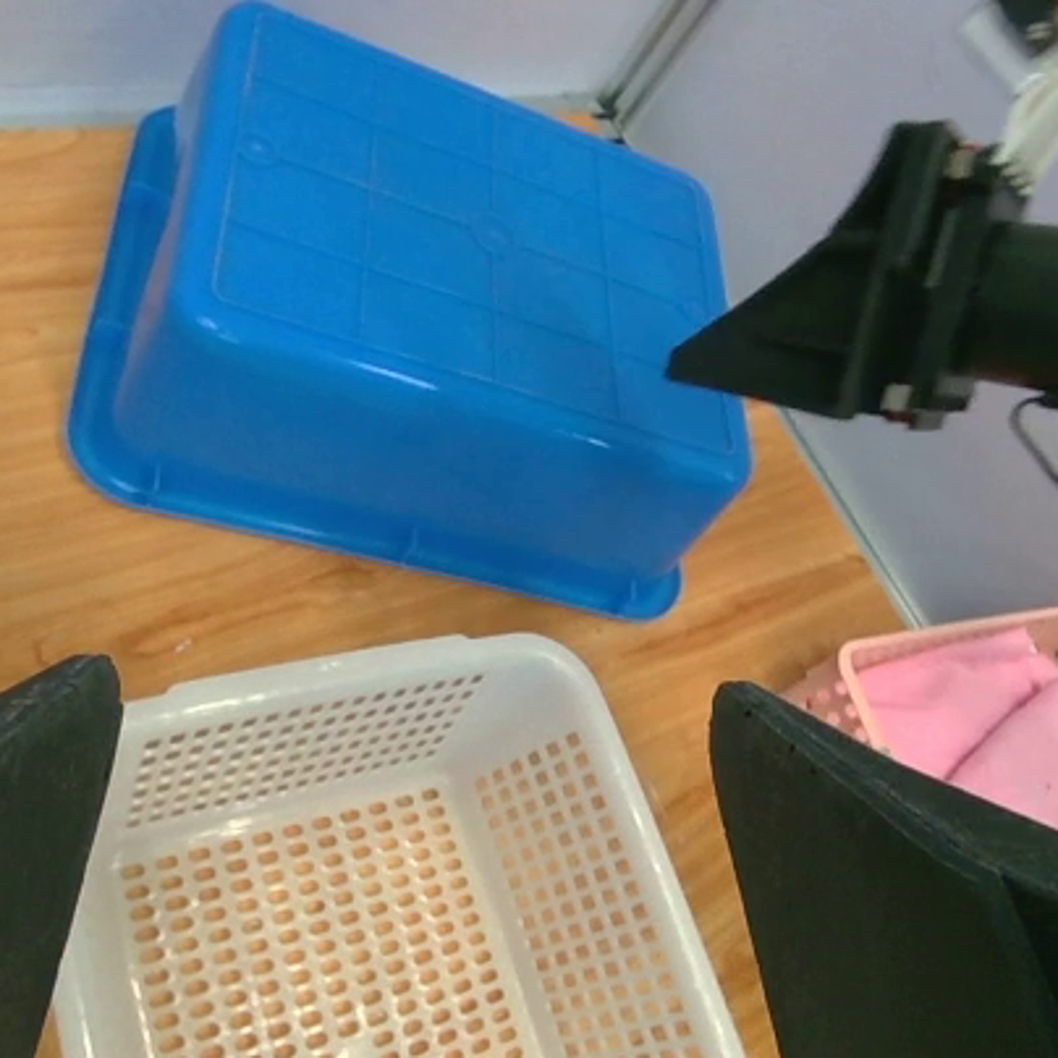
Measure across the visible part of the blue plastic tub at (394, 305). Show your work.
Real size ≈ 28.9 cm
Edges: (382, 559), (489, 97)
Size in the image = √((489 - 382)² + (559 - 97)²) = 474 px
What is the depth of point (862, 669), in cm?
65.4
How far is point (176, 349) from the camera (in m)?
0.484
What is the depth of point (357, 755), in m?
0.501
